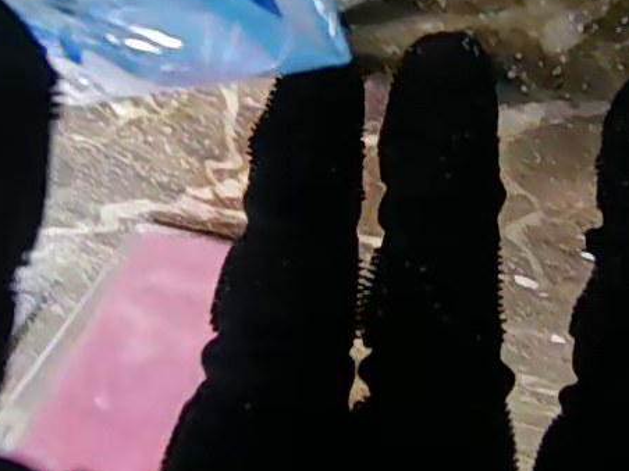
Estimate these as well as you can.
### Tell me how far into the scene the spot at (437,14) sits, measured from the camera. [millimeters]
121 mm

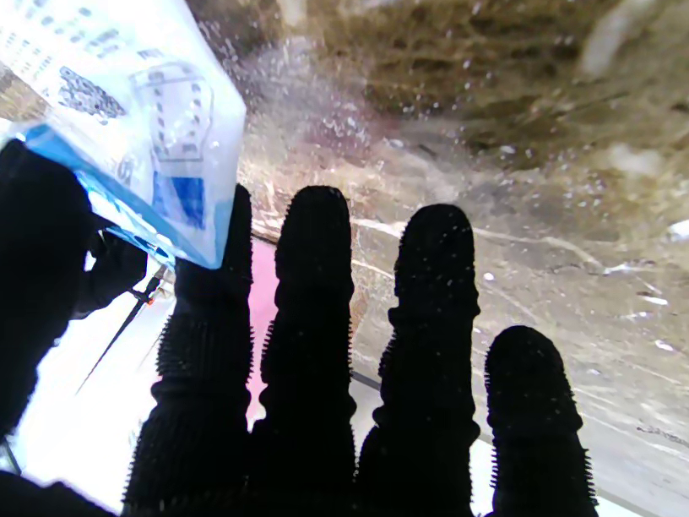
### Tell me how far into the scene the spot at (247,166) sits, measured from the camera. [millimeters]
181 mm

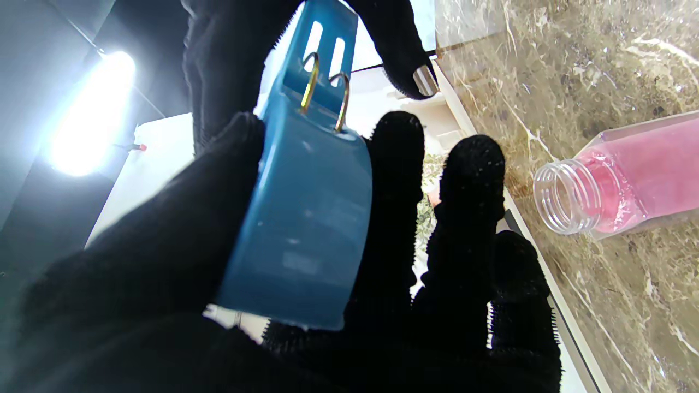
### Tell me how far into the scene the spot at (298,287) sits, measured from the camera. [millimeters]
73 mm

